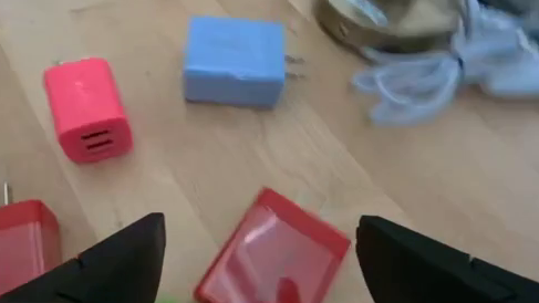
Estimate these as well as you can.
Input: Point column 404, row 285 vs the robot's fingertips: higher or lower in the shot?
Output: lower
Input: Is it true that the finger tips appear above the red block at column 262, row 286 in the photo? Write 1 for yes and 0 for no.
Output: 1
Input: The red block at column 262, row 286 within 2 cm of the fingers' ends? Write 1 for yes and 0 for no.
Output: 0
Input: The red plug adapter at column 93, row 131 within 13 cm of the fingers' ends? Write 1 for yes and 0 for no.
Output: 1
